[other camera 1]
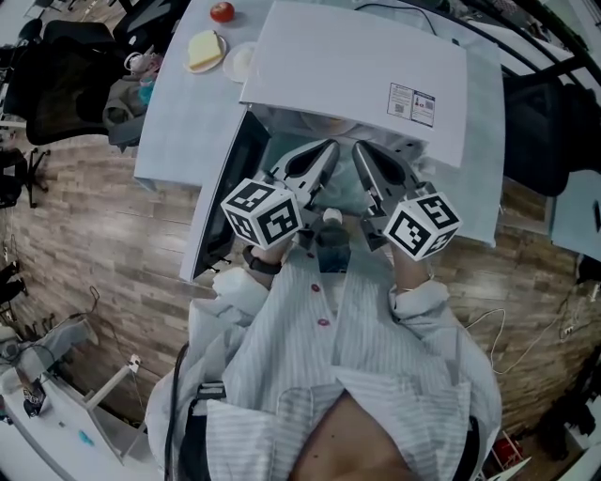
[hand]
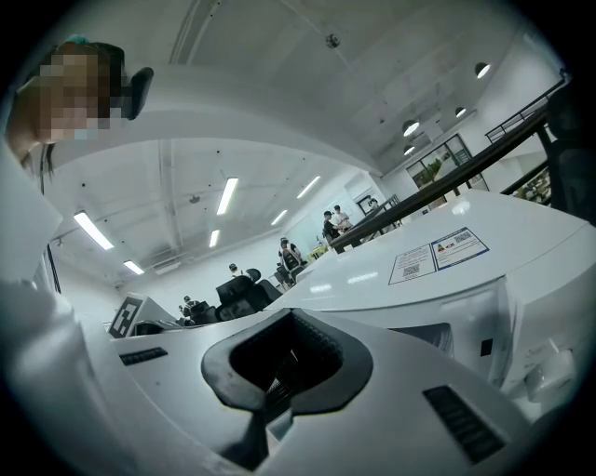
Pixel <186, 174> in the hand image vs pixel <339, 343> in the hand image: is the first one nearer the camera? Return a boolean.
False

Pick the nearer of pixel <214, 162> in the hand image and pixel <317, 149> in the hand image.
Pixel <317, 149> in the hand image.

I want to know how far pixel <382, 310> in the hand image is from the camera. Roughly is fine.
10 cm.

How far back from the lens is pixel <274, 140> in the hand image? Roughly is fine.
114 cm.

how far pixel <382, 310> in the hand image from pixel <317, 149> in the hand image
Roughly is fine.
190 cm.

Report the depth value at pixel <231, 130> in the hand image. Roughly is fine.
82 cm.

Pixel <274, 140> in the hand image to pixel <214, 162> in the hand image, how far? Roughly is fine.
191 cm.

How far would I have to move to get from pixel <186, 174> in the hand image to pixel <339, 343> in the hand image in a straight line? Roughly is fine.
326 cm.

